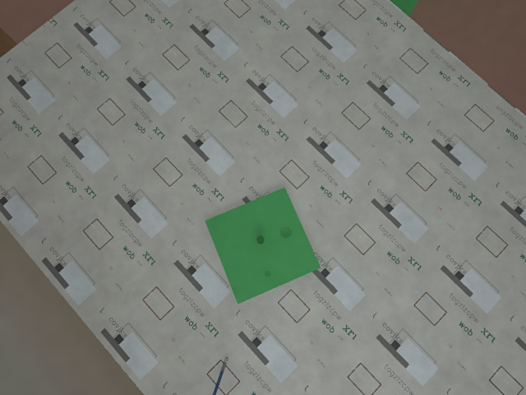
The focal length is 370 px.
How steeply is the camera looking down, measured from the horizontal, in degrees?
79°
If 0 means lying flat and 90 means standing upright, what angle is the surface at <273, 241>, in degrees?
0°
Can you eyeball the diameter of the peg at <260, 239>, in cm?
1.8 cm
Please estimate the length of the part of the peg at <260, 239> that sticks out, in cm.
2.2 cm
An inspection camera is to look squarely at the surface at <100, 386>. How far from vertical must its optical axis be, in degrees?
90°
